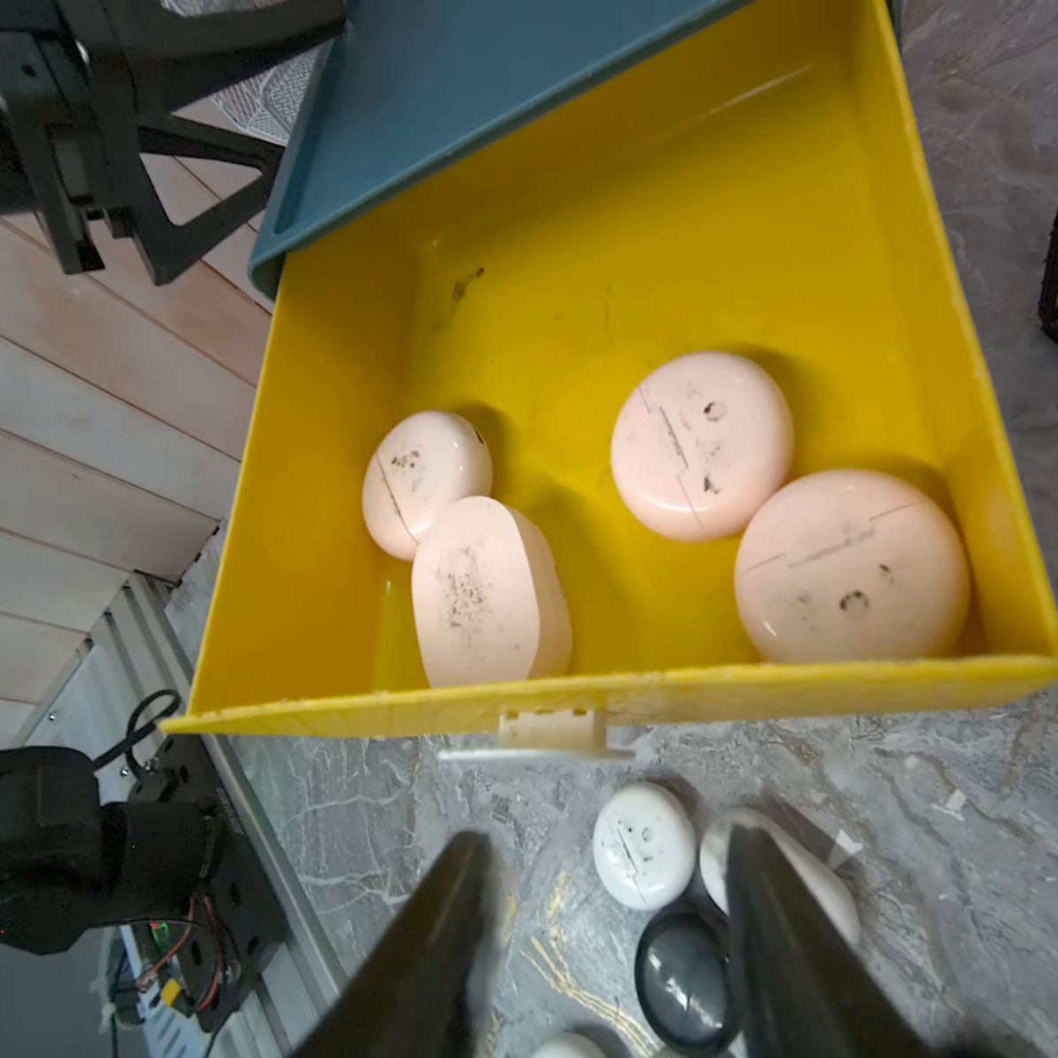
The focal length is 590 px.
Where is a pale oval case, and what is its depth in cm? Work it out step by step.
Pixel: (699, 453)
Endpoints: (638, 518), (764, 371)
Apparent span = √((764 − 638)² + (518 − 371)²) = 194 px
Physical span ≈ 5.0 cm
Depth = focal length × physical span ÷ apparent span = 590 × 5.0 ÷ 194 = 15.2 cm
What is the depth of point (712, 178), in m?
0.204
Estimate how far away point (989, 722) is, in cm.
24.6
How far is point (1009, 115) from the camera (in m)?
0.347
